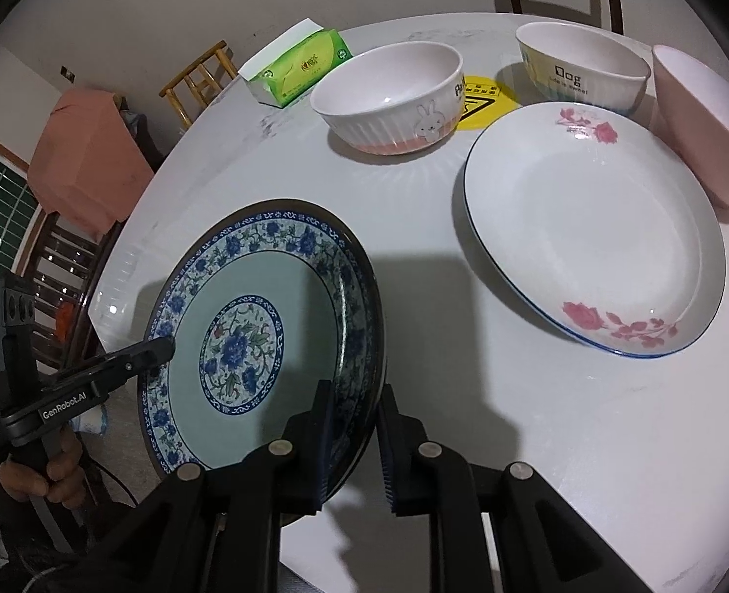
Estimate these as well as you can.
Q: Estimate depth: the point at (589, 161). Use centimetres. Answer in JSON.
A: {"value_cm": 14.7}
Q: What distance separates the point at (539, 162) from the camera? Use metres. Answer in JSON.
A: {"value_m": 0.159}
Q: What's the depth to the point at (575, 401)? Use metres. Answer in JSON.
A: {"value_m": 0.113}
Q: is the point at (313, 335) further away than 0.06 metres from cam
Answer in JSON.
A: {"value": true}
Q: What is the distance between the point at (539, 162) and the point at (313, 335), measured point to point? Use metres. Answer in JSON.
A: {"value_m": 0.179}
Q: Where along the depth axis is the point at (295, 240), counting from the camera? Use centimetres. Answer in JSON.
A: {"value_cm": 17.2}
